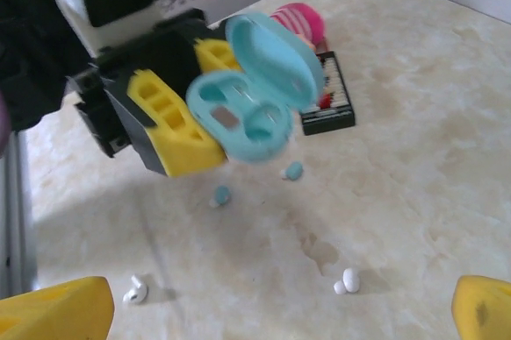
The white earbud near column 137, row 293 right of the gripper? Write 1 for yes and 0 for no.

0

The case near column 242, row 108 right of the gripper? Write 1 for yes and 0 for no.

0

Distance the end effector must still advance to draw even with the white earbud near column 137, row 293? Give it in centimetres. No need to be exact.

About 18 centimetres

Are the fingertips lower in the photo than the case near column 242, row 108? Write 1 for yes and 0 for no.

1

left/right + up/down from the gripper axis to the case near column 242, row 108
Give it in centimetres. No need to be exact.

2 centimetres left, 2 centimetres up

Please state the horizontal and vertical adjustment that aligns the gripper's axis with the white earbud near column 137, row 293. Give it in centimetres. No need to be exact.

14 centimetres left, 19 centimetres down

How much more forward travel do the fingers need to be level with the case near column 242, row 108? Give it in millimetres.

About 101 millimetres

